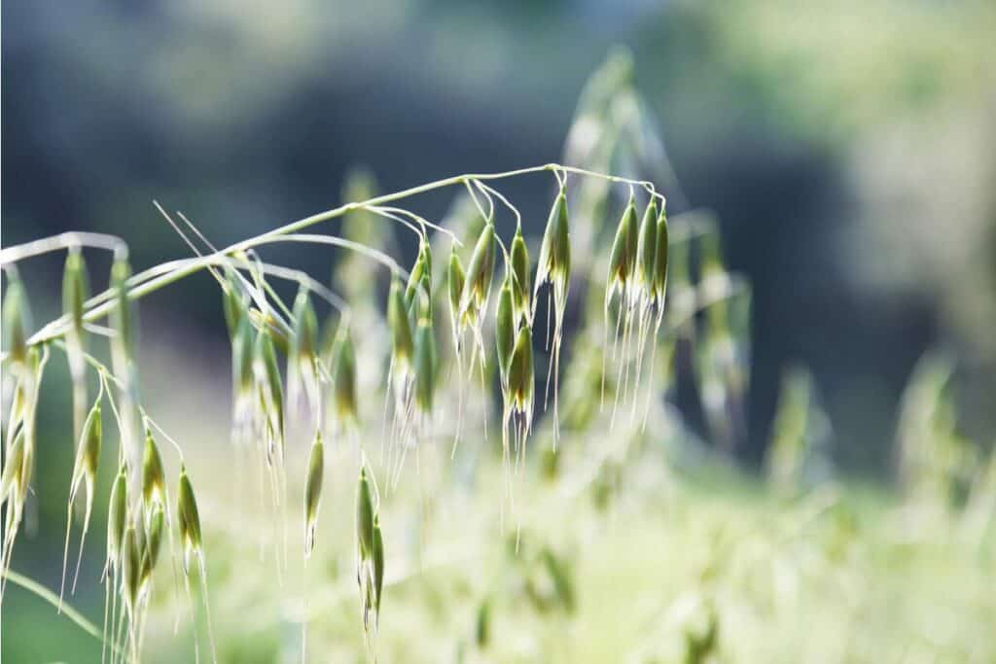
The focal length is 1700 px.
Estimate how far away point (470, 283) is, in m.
0.383
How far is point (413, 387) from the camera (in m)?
0.380
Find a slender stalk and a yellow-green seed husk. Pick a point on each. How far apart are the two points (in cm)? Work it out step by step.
Slender stalk: pixel (305, 223), depth ≈ 34.4 cm
Yellow-green seed husk: pixel (271, 375), depth ≈ 36.3 cm
Gap across the image ≈ 3.3 cm
Depth gap = 36.3 - 34.4 = 1.9 cm
Distance = √(gap across the image² + depth gap²) = √(3.3² + 1.9²) = 3.8 cm
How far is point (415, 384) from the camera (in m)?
0.378
